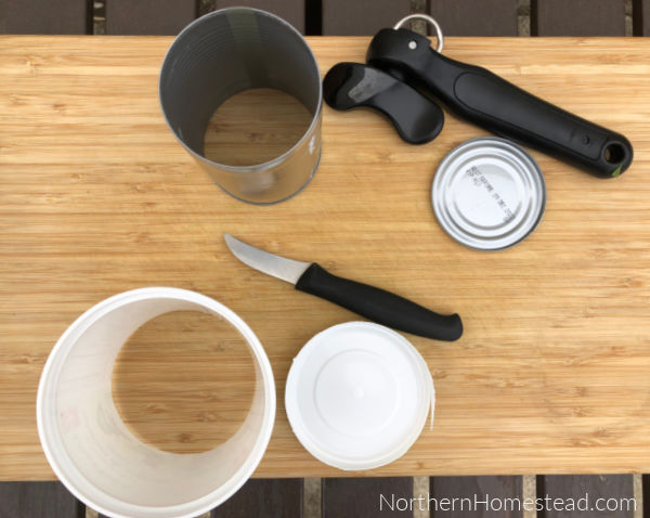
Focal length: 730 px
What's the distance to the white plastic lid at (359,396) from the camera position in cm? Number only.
43.8
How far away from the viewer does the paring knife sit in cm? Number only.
43.5
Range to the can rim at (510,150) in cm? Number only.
45.3
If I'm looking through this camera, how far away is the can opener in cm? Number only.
43.7
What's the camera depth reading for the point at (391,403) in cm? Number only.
43.9
